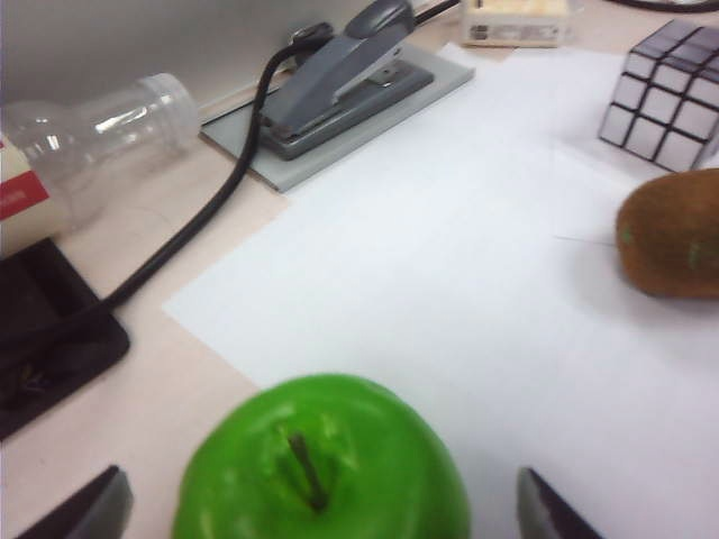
**Quick check: does the kiwi need to move right to match the stationary gripper's horizontal position?
(A) Yes (B) No**
(B)

**Versus the kiwi, is the plastic bottle further right or further left in the image?
(A) left (B) right**
(A)

**Taking the apple as the fixed target, in which direction, right or left, must the kiwi travel within the frame?
(A) left (B) right**
(A)

**The kiwi remains still. In the picture, must the apple travel down or up to get to it?
(A) up (B) down**
(A)

**Direction in the image for moving the apple to the plastic bottle? Choose up or down.
(A) down (B) up**
(B)

**to bring the plastic bottle to the apple, closer to camera or farther from camera?
(A) farther (B) closer**
(B)

